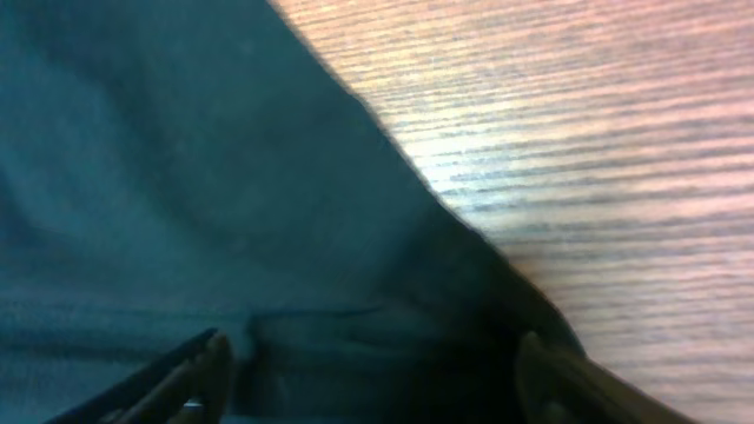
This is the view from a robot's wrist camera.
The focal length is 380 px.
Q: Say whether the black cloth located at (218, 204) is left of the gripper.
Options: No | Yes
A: Yes
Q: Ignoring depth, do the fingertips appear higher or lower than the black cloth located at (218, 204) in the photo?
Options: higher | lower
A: lower
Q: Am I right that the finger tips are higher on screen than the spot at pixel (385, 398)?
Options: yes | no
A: yes
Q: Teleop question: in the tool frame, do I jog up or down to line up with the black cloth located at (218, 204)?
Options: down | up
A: up
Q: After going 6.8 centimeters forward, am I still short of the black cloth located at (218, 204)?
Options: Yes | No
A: No
